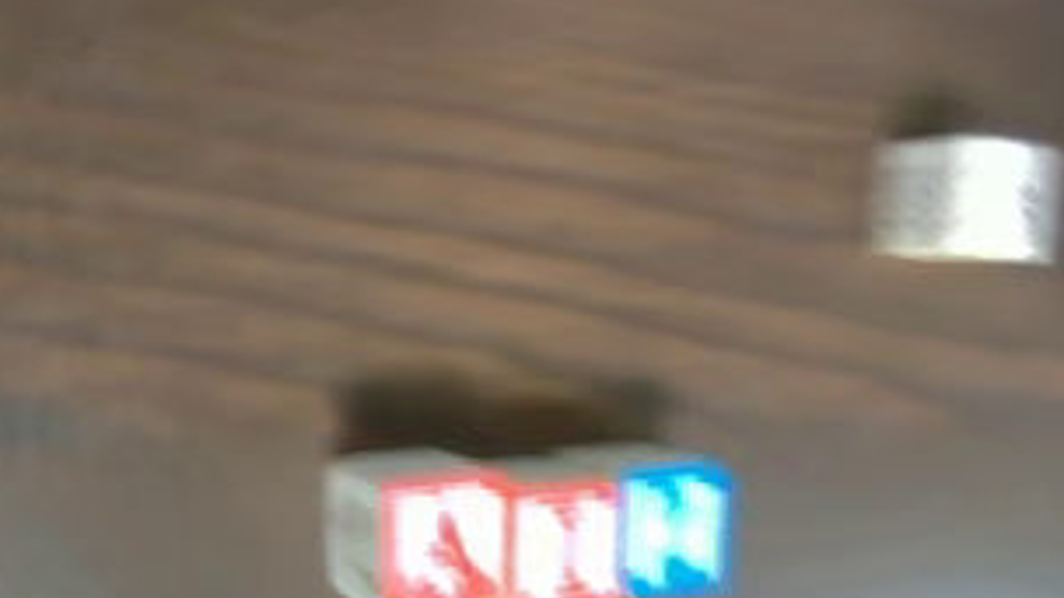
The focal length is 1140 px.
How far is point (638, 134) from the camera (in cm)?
28.6
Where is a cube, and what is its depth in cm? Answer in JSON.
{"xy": [418, 505], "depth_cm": 23.7}
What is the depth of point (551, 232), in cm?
27.8
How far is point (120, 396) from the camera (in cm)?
23.8
